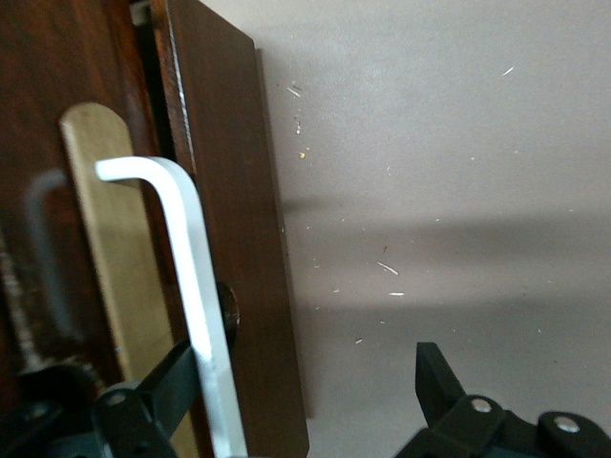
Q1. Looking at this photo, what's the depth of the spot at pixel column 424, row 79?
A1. Roughly 0.243 m from the viewpoint.

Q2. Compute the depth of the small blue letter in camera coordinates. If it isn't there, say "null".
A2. null

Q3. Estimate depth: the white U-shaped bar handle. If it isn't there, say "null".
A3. 0.134 m.

